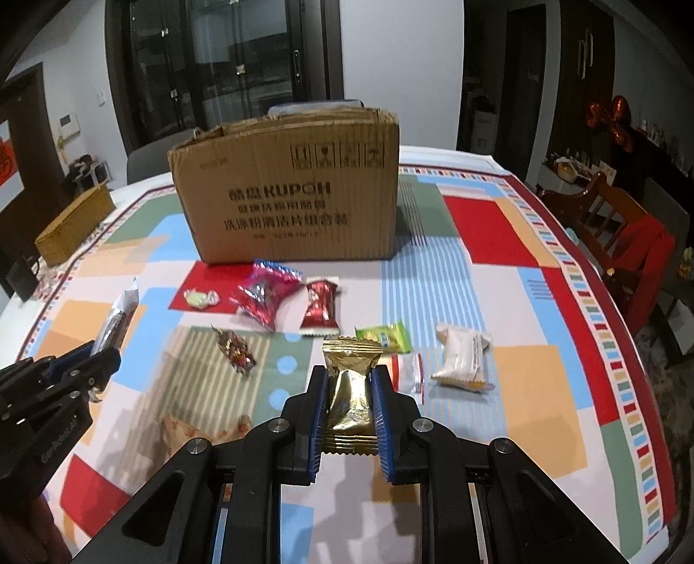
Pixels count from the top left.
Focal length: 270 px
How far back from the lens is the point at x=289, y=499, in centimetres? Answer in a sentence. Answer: The point at x=289, y=499 has a depth from the camera of 13.5 centimetres.
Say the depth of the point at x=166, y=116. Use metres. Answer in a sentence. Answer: The point at x=166, y=116 is at a depth of 1.315 metres.
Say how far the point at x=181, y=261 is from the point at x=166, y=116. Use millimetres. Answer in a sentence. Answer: The vector from the point at x=181, y=261 to the point at x=166, y=116 has a length of 1802 millimetres.
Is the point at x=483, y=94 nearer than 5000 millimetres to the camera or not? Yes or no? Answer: Yes
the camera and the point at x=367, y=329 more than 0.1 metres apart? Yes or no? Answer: Yes
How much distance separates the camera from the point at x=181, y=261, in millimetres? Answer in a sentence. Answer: The point at x=181, y=261 has a depth from the camera of 329 millimetres.
